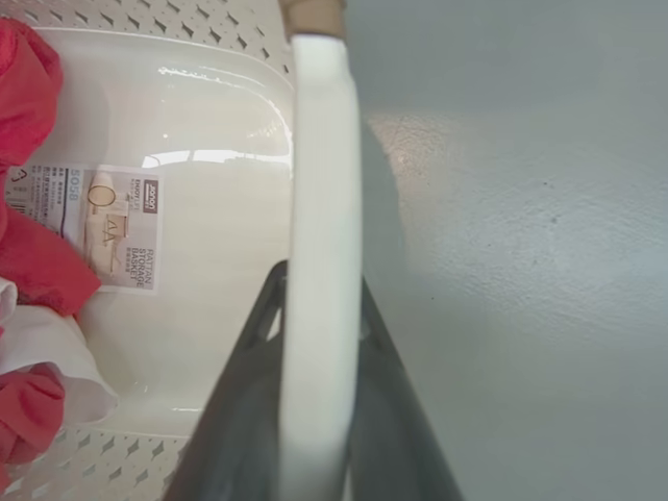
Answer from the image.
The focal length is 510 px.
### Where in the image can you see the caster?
The camera can't see the caster from here.

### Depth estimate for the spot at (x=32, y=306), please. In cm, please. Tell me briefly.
Estimated at 20.5 cm.

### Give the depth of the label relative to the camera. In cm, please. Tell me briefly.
About 22.6 cm from the camera.

